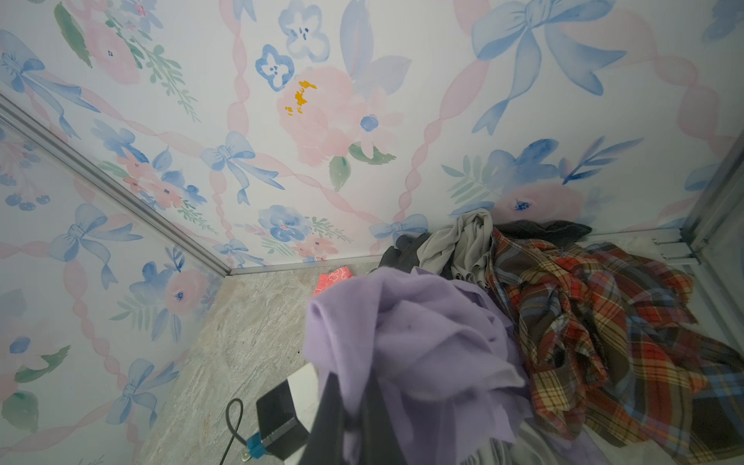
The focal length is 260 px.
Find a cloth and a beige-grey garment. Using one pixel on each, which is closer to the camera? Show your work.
Cloth: at (624, 372), depth ≈ 29.8 cm
Beige-grey garment: at (463, 241), depth ≈ 51.9 cm
Compare the depths: 29.8 < 51.9
Answer: cloth
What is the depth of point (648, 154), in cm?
38.7
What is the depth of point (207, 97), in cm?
47.0
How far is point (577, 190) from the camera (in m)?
0.455
